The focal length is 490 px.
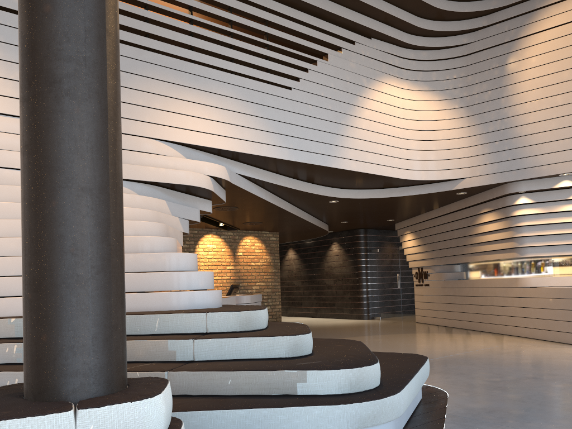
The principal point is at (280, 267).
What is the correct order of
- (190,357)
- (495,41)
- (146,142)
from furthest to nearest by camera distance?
(495,41), (146,142), (190,357)

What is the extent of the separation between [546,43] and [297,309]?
10.9 m

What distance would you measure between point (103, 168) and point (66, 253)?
352mm

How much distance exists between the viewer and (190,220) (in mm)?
6434

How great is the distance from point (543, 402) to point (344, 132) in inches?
195

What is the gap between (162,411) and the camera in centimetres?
183

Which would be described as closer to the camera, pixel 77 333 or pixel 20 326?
pixel 77 333

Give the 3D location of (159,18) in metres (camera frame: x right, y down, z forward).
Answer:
(-1.45, -3.00, 5.93)

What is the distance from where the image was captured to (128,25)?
5.68 m

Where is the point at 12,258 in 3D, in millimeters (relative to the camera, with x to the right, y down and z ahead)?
(-2375, -79, 4369)

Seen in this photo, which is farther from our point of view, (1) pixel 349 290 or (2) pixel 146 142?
(1) pixel 349 290

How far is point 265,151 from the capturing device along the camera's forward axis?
22.3 feet

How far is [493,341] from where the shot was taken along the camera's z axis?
8588mm

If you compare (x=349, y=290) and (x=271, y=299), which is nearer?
(x=271, y=299)

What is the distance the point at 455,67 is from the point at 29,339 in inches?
352

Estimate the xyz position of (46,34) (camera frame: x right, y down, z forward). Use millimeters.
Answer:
(-858, -857, 1809)

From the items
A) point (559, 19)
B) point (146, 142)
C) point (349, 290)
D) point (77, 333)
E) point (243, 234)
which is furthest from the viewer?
point (349, 290)

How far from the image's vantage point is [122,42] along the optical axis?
18.7ft

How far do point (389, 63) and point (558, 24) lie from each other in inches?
103

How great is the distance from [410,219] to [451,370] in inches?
286

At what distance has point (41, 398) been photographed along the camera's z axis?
1768 mm

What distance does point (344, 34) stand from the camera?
7898 millimetres

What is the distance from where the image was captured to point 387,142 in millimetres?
8393
